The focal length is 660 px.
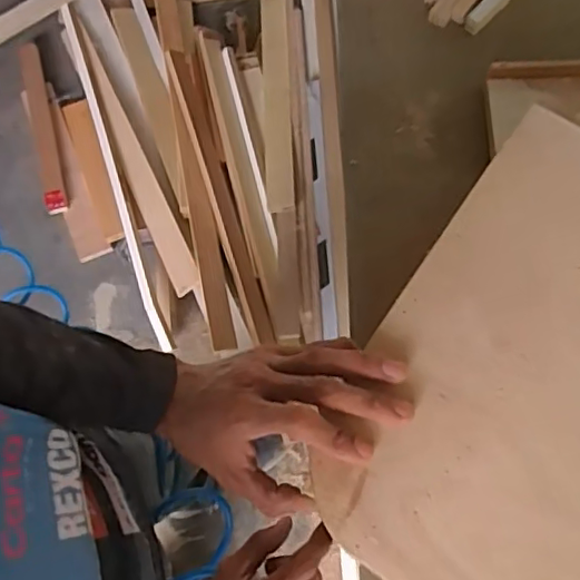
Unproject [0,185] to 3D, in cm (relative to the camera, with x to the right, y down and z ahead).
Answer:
(-66.4, -23.9, 154.2)

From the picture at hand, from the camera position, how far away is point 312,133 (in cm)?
139.6

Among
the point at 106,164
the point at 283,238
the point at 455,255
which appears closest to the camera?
the point at 455,255

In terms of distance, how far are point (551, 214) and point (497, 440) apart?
15.8cm

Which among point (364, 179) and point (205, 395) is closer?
point (205, 395)

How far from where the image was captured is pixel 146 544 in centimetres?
49.5

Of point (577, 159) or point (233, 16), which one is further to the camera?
point (233, 16)

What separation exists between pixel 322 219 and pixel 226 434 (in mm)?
966

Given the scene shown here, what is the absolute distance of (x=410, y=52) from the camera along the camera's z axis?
2.231ft

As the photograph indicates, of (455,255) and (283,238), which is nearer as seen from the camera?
(455,255)

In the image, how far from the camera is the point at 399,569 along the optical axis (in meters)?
0.373

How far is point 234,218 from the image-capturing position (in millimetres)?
1413

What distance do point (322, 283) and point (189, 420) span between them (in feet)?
2.920

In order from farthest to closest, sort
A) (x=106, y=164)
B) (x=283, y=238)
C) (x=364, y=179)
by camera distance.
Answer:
(x=106, y=164), (x=283, y=238), (x=364, y=179)

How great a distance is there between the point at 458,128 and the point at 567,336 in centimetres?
28.6

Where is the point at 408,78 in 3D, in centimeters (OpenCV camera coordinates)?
(11.9, -21.2, 67.0)

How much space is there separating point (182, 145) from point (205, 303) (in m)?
0.377

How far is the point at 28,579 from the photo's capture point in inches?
14.24

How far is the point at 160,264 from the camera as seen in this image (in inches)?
56.57

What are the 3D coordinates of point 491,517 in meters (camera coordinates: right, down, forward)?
(0.118, 0.133, 0.379)

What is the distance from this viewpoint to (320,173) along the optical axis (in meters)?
1.361

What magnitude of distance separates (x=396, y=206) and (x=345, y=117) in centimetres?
11.5

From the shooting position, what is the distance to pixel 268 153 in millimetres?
1418
